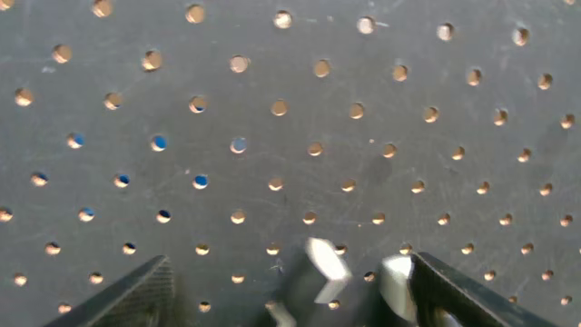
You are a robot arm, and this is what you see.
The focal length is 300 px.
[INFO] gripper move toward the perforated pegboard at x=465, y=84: 5.9 centimeters right, 5.5 centimeters up, 3.5 centimeters forward
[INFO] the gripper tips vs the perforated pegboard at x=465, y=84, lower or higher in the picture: lower
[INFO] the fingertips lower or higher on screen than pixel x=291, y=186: lower
